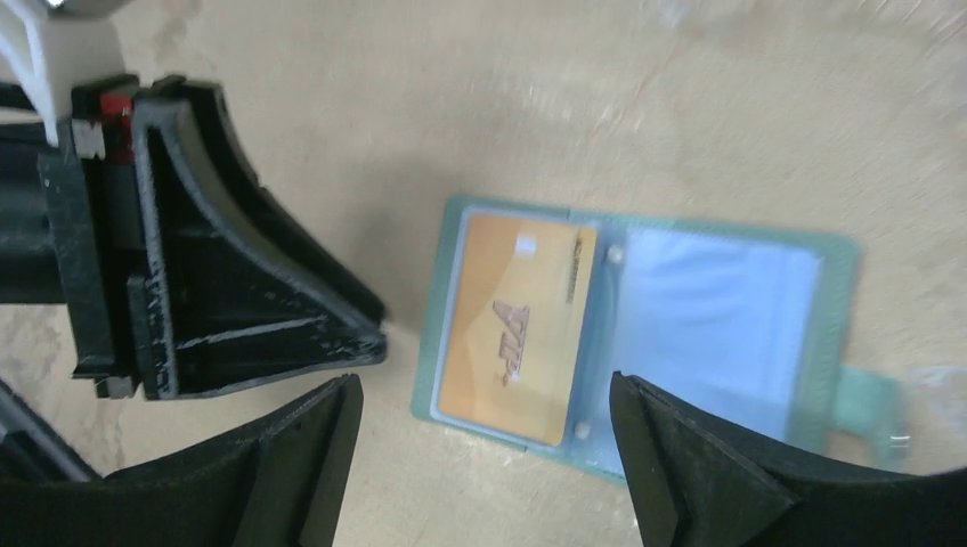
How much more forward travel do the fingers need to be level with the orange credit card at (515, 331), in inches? 2 in ahead.
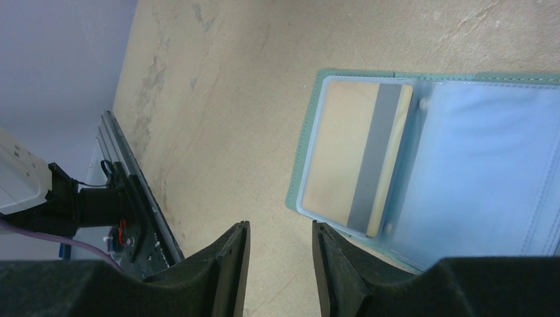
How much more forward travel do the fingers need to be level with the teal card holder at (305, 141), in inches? 3 in ahead.
